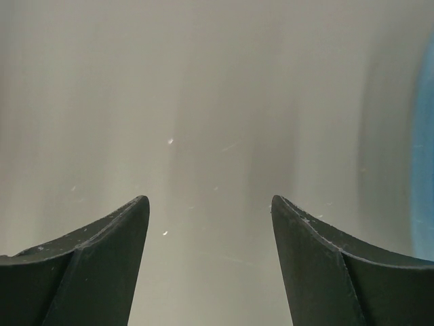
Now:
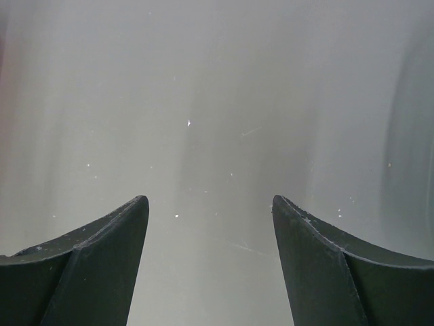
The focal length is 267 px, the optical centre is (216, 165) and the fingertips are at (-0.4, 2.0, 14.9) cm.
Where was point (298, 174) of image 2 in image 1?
[283, 179]
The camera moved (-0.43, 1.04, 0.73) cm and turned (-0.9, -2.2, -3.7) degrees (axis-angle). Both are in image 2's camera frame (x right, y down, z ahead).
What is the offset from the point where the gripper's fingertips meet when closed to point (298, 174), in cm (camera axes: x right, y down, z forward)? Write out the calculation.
In image 1: (283, 179)
Lens distortion: small
With the camera's turn undone = (283, 179) rotated by (0.9, 2.2, 3.7) degrees = (293, 180)
Shift in y = 180 - 174 = 6 px, too small to triangulate
Depth ~ 25.8 cm
Right of the camera = (x - centre x) * depth / focal length = (298 - 216) * 25.8 / 267 = 7.9 cm
Down from the camera = (y - centre y) * depth / focal length = (174 - 165) * 25.8 / 267 = 0.9 cm
From the fingertips = (right, down, depth) - fingertips = (7.9, 0.9, 25.8) - (-0.4, 2.0, 14.9) = (8.3, -1.1, 10.9) cm
Between the fingers? no
